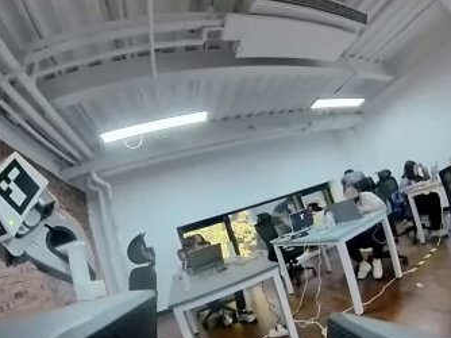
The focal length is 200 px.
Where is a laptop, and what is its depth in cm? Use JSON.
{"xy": [205, 258], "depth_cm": 197.9}
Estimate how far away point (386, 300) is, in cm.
144.5
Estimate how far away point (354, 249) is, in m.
2.191
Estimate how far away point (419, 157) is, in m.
2.939
